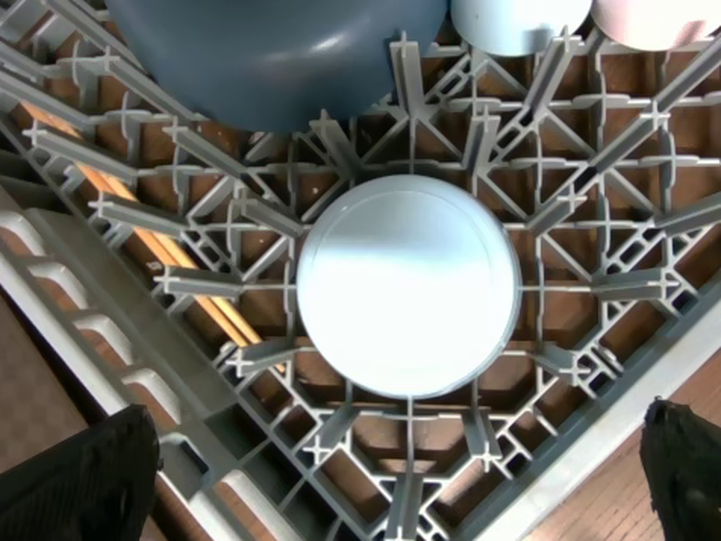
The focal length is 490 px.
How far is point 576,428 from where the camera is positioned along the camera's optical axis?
0.272 m

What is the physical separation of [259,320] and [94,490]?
241mm

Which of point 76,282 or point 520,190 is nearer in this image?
point 76,282

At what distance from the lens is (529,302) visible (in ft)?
0.949

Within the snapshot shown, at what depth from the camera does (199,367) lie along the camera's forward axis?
0.302 metres

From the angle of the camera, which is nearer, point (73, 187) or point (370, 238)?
point (370, 238)

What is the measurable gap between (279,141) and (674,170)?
238 millimetres

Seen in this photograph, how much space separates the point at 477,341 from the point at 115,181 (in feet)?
0.834

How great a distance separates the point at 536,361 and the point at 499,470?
0.240 ft

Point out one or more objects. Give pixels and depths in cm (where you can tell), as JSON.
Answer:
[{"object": "white cup", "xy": [667, 12]}, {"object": "light blue cup", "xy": [515, 12]}, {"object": "overturned light blue bowl", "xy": [409, 285], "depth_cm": 21.8}]

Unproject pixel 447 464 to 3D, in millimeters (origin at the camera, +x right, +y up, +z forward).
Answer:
(54, -119, 298)

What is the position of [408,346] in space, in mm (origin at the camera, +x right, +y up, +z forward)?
(22, -34, 220)

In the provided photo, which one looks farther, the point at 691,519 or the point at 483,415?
the point at 483,415

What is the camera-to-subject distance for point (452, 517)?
0.295 meters

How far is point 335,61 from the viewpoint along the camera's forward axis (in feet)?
0.774

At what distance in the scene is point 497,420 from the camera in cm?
29.0

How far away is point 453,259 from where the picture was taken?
0.215m

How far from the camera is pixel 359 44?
0.234m
